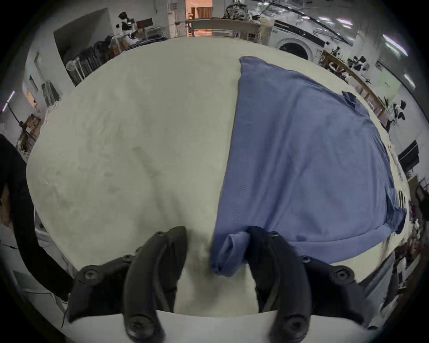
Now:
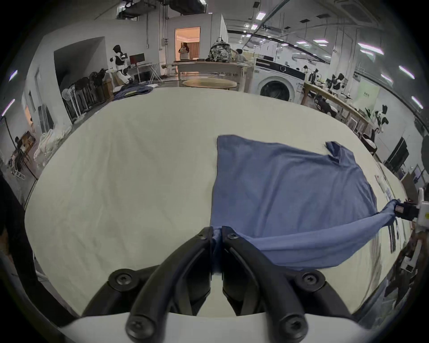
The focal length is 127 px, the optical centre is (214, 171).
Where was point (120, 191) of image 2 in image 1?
[141, 85]
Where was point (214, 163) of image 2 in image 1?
[238, 69]
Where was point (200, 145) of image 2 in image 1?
[223, 60]
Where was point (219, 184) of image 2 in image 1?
[244, 78]
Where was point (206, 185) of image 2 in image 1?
[231, 78]
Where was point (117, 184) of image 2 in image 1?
[138, 83]
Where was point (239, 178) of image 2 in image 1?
[263, 80]
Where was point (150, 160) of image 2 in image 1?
[174, 66]
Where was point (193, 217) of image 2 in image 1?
[220, 93]
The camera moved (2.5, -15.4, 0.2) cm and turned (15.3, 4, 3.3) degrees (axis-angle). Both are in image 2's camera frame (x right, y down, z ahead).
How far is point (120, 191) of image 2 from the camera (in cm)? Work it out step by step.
In image 1: (141, 85)
Lens distortion: too large to triangulate
Estimated depth ≈ 21.9 cm
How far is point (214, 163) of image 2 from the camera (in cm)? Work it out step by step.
In image 1: (238, 69)
Lens distortion: too large to triangulate
Estimated depth ≈ 28.9 cm
